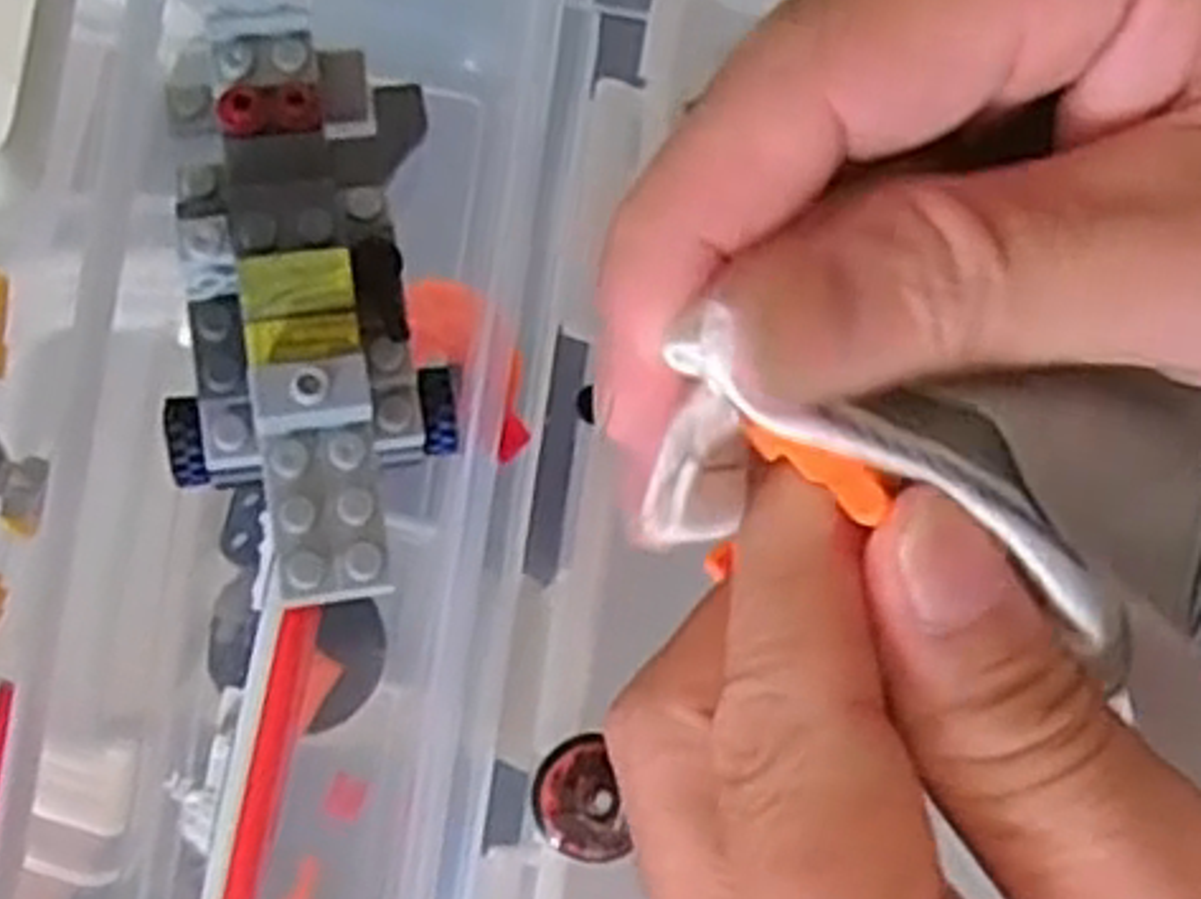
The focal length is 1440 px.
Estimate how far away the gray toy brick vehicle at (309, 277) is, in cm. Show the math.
Endpoints: (305, 28), (305, 604)
True size: about 8.5 cm
Size in the image = 604 - 28 = 576 px
Depth = focal length * true size / size in the image = 1440 * 8.5 / 576 = 21.2 cm
